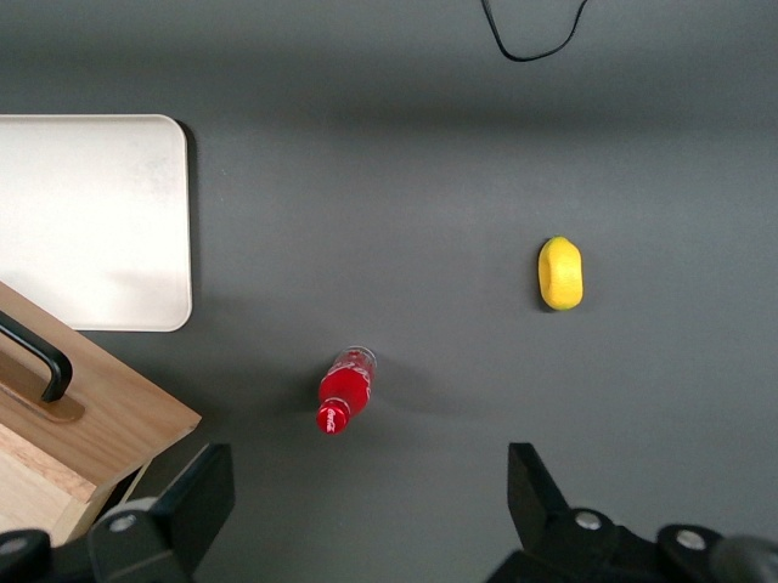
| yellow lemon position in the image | x=561, y=272 |
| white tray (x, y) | x=91, y=219 |
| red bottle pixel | x=344, y=391 |
